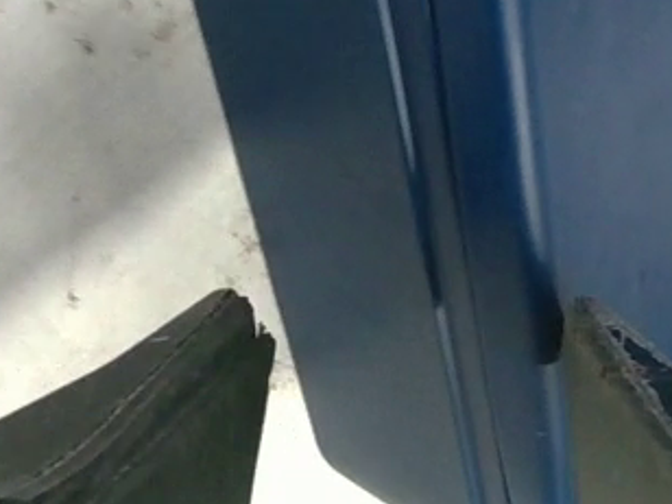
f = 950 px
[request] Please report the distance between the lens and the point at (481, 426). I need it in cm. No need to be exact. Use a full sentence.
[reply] Along the camera's viewing axis, the point at (481, 426) is 16 cm out.
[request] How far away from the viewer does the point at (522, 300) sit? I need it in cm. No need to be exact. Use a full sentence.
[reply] The camera sees the point at (522, 300) at a depth of 14 cm.
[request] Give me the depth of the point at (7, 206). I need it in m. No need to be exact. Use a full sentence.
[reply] The range from the camera to the point at (7, 206) is 0.16 m.
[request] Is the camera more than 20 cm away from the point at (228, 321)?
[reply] No
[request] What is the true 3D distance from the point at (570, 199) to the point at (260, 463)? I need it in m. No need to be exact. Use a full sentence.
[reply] The estimated distance from the point at (260, 463) to the point at (570, 199) is 0.11 m.
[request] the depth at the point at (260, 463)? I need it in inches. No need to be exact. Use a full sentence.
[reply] The range from the camera to the point at (260, 463) is 8 in.
